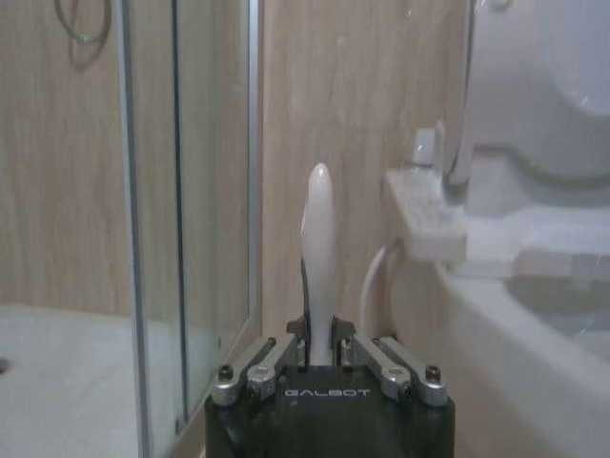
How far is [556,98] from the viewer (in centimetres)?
44.3

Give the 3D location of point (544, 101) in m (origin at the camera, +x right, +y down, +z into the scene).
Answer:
(0.345, -0.145, 0.448)

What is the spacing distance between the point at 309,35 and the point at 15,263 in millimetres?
1053

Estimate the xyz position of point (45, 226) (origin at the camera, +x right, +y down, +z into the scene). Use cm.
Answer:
(-81.7, -1.8, 95.7)

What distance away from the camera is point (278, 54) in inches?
33.10

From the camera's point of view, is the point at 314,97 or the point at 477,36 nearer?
the point at 477,36

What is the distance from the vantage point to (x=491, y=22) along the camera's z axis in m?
0.450

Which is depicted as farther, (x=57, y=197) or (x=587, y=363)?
(x=57, y=197)

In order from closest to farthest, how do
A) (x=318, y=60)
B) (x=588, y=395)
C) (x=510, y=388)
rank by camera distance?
(x=588, y=395) < (x=510, y=388) < (x=318, y=60)

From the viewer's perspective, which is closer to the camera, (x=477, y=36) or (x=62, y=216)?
(x=477, y=36)

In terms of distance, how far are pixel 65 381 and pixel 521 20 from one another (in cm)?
110.1

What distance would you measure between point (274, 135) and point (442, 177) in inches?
19.18

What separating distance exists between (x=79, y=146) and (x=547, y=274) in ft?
3.791

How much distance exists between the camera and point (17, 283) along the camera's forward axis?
987 millimetres

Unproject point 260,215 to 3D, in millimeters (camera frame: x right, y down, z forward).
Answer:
(-137, -41, 895)

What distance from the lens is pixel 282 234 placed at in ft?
2.927

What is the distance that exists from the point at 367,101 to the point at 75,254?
0.949 metres

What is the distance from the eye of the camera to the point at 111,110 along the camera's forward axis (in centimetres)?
88.6

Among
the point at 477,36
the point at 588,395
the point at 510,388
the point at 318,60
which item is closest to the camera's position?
the point at 588,395

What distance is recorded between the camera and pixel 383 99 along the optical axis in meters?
0.824

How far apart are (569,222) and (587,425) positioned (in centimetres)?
33.5

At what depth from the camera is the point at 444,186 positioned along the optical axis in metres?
0.517

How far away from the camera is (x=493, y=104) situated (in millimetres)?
463
